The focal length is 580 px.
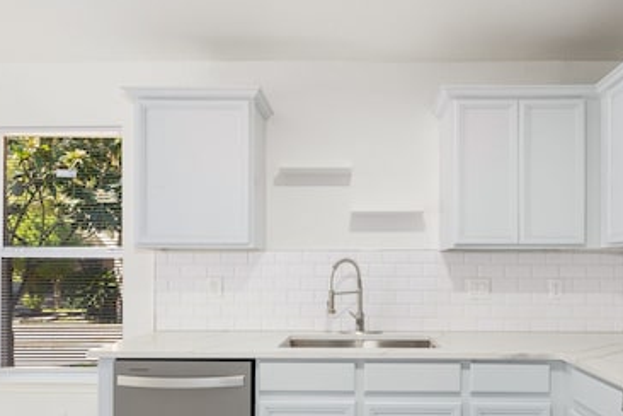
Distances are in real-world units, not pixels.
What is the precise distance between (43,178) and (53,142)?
0.23 meters

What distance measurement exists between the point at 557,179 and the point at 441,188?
1.99 feet

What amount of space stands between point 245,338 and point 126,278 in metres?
0.94

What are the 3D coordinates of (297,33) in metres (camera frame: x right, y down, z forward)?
(-0.07, -0.89, 3.13)

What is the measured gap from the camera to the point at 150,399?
2.60 m

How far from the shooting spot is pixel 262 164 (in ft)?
11.2

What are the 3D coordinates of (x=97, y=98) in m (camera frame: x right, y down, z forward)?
(-1.25, -0.63, 3.62)

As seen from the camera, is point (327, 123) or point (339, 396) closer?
point (339, 396)

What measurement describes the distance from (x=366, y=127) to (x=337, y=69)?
0.37 metres

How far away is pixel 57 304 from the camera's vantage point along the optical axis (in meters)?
3.69

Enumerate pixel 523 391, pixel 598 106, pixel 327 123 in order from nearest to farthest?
pixel 523 391 < pixel 598 106 < pixel 327 123

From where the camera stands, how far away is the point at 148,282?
3.49 metres

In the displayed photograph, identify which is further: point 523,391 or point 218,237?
point 218,237

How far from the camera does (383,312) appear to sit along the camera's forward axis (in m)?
3.28

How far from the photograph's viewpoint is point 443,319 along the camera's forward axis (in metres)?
3.24

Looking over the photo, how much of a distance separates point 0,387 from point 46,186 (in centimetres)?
123

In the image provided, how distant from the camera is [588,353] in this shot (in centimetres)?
237

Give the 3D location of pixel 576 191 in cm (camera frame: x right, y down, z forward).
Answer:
(135, -8, 290)

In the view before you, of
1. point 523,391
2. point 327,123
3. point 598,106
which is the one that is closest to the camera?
point 523,391

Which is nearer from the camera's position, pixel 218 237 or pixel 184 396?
pixel 184 396

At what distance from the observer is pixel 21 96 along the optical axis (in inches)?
145

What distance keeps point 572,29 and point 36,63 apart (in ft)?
9.93

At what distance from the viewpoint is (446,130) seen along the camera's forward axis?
10.3 ft
